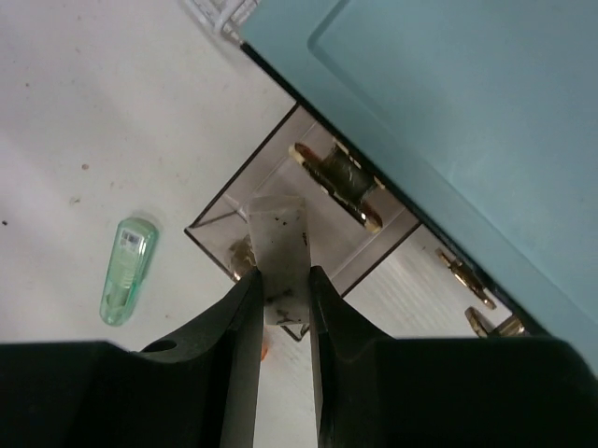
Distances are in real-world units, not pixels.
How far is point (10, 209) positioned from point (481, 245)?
333mm

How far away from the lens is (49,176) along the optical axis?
0.271 meters

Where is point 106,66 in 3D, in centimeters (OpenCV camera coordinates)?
(-13.2, -10.8, 24.7)

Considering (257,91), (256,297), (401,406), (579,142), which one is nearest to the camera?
(401,406)

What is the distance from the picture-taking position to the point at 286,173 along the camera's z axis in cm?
23.8

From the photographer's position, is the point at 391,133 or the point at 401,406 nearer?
the point at 401,406

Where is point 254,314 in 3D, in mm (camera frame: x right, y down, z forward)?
(-15, 29, 121)

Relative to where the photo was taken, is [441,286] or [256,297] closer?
[256,297]

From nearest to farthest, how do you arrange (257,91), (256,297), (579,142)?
1. (579,142)
2. (256,297)
3. (257,91)

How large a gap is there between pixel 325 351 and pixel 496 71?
7.0 centimetres

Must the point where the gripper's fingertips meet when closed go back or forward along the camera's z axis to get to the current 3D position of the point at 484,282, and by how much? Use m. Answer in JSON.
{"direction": "back", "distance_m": 0.060}

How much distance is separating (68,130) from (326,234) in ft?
0.651

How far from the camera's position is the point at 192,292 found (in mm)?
267

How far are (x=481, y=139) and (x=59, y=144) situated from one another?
0.937 feet

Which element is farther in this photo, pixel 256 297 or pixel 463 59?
pixel 256 297

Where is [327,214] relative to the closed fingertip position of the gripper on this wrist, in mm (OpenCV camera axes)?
(22, -27, 89)

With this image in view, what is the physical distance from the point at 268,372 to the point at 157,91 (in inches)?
8.29

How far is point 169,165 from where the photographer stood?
0.252 metres

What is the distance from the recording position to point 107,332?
0.288 meters

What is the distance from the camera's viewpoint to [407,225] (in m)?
0.230

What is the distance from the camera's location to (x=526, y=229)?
3.24 inches

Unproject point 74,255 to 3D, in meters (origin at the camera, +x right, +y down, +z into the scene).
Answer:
(-0.173, 0.022, 0.280)

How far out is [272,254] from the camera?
0.134 m

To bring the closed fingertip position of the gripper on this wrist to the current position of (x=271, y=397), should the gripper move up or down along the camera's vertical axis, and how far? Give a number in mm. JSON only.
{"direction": "down", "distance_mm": 107}

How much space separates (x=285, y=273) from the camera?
0.138 m

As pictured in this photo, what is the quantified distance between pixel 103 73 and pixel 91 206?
0.094 meters

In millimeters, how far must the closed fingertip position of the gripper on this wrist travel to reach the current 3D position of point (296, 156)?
54
